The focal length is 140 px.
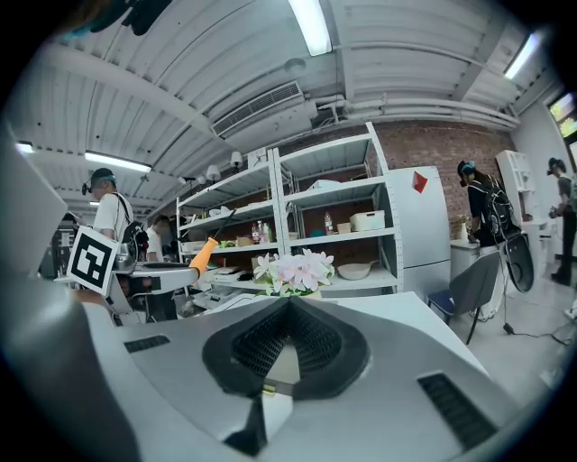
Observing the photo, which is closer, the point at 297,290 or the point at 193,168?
the point at 297,290

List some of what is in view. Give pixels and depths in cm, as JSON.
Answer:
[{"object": "screwdriver", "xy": [203, 253], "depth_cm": 21.3}]

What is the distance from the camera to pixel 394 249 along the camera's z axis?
982 mm

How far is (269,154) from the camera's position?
1312 mm

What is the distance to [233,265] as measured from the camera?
7.315ft

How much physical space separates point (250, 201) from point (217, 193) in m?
0.517

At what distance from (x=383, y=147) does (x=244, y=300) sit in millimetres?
2250

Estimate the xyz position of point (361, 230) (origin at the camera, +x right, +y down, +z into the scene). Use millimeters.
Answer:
(573, 2, 1014)

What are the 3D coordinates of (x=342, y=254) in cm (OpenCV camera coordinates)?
(66.0, 30.7, 162.5)

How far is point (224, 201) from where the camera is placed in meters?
2.294

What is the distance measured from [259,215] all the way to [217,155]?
1734 mm

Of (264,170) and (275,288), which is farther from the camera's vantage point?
(264,170)

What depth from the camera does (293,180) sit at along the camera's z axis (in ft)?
5.898

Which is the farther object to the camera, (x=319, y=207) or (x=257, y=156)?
(x=319, y=207)

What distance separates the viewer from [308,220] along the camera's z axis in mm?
1790

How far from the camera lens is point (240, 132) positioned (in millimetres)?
1552

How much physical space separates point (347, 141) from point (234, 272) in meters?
1.871

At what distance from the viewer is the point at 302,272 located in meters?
0.293
